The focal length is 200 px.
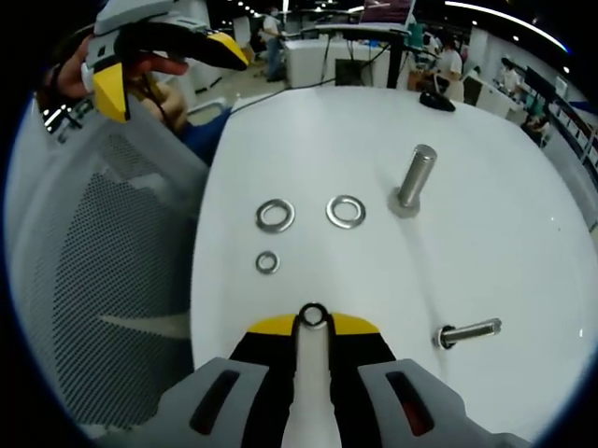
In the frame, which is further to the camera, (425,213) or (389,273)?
(425,213)

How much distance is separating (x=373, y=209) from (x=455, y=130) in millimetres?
307

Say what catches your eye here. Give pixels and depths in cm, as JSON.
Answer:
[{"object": "loose small washer", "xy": [268, 262], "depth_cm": 15.3}]

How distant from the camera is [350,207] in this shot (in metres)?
0.178

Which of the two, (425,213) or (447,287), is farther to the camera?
(425,213)

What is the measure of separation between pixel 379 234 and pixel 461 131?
34.0cm

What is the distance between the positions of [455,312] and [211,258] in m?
0.211

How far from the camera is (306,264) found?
15.0 centimetres

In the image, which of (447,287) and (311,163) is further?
(311,163)

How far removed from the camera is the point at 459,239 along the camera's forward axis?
149 mm

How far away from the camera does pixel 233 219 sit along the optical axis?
7.05 inches

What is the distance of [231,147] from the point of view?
0.253 metres

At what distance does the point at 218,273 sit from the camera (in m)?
0.150

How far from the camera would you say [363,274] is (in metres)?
0.142

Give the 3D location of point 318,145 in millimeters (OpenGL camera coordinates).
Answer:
(16, 105, -236)

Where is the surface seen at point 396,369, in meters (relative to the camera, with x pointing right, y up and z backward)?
(0.032, -0.051, -0.052)

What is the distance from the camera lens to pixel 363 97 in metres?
0.335

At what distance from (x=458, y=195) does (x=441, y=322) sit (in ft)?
0.488
